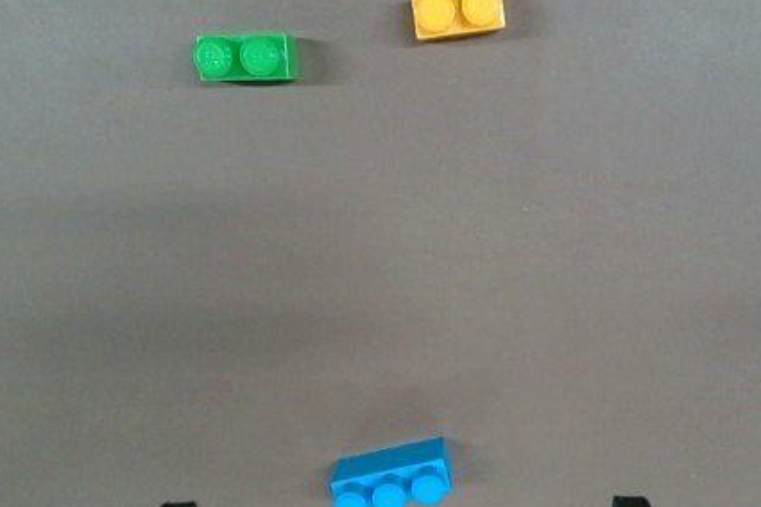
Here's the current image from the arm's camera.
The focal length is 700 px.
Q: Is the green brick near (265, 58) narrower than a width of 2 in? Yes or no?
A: Yes
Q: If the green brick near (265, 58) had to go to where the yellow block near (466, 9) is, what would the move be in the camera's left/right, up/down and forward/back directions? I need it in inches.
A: 5.3 in to the right / 1.3 in up / 0.1 in forward
